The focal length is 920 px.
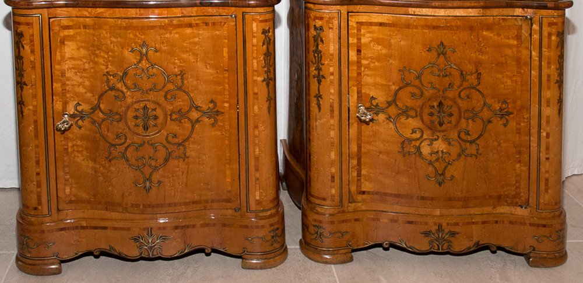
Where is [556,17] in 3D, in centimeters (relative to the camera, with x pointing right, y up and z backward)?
(61, 29, -212)

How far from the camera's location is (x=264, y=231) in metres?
2.26

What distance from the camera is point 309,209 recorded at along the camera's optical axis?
7.55ft

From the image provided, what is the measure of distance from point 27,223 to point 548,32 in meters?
1.31

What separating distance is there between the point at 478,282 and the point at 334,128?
0.51 m

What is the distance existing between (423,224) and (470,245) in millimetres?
130

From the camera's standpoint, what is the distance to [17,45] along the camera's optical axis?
2096mm

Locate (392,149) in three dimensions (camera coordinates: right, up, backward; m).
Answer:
(0.24, -0.02, -2.22)

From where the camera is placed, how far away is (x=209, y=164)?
221 centimetres

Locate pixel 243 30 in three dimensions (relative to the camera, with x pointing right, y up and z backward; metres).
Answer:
(-0.11, 0.26, -2.12)

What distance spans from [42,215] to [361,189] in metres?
0.77

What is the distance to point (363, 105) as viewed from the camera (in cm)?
220

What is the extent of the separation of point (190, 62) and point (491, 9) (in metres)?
0.70

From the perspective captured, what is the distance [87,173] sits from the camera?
2.20m

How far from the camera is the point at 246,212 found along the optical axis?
2.25m

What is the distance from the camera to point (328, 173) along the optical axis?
2.25 m

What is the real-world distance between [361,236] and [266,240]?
0.78 feet

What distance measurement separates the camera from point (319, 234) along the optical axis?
230 cm
